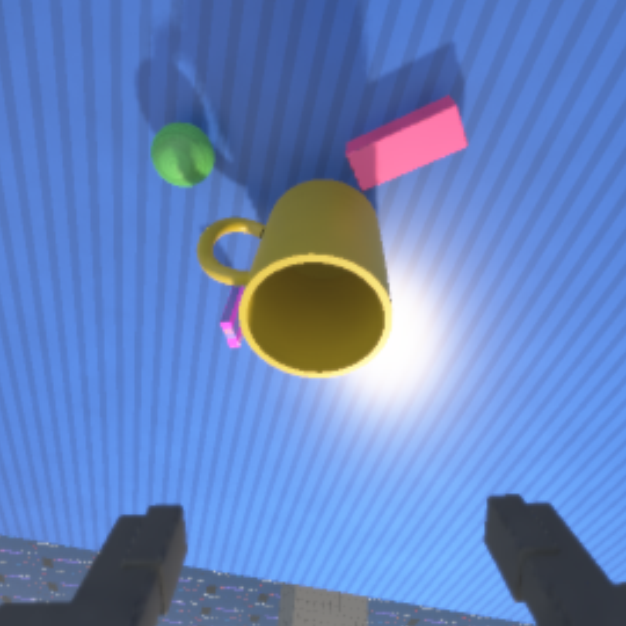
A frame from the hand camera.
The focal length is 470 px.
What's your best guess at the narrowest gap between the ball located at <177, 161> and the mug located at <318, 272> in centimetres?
2.7
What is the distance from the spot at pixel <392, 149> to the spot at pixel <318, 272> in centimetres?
11.5
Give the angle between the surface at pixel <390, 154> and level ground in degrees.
0
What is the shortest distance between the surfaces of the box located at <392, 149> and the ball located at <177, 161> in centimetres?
8.6
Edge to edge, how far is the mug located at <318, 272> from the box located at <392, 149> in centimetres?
0.8
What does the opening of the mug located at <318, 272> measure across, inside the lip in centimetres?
7.9
